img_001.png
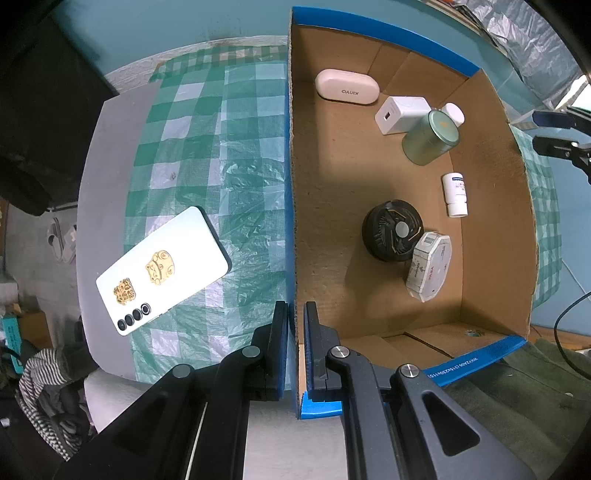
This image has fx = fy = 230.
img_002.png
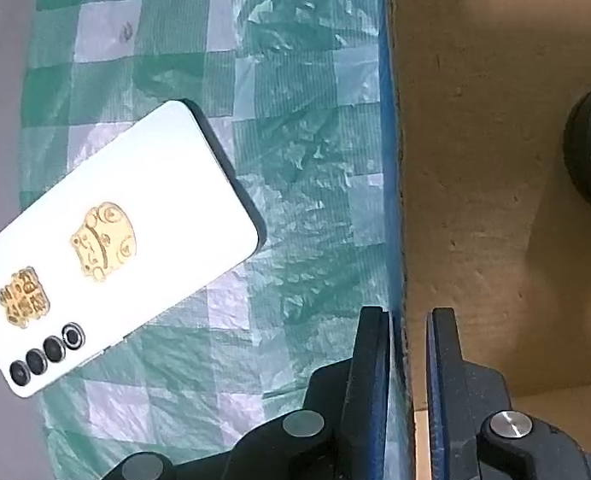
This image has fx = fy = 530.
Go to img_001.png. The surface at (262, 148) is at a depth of 21 cm.
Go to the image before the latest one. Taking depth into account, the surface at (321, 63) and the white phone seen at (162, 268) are 28 cm apart.
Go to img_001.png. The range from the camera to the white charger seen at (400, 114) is 18 cm.
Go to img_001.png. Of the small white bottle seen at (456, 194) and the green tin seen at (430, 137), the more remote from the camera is the small white bottle.
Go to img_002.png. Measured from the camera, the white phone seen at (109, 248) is 22 cm away.
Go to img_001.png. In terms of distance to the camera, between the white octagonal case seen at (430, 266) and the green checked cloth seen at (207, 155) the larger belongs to the green checked cloth.
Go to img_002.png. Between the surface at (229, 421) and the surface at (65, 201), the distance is 12 cm.
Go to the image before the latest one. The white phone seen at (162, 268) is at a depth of 20 cm.
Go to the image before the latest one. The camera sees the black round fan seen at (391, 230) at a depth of 19 cm.
